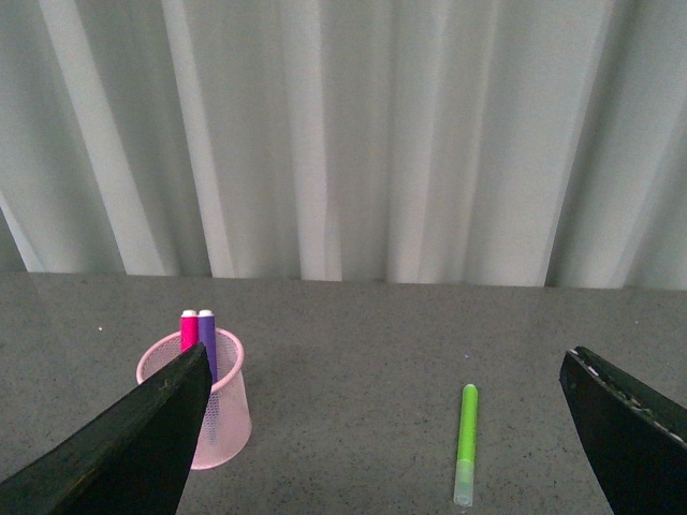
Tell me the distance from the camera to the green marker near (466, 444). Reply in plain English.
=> 39 centimetres, roughly.
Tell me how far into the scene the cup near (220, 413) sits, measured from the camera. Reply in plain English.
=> Maybe 36 centimetres.
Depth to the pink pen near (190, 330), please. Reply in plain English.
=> The depth is 38 centimetres.
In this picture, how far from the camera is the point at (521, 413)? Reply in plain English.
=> The depth is 44 centimetres.
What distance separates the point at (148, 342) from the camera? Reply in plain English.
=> Roughly 55 centimetres from the viewpoint.
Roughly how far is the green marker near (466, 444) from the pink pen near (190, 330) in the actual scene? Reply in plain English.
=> My estimate is 27 centimetres.
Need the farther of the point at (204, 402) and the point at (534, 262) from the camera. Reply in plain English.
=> The point at (534, 262) is the farther one.
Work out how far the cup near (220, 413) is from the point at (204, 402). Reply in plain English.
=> Looks like 28 centimetres.
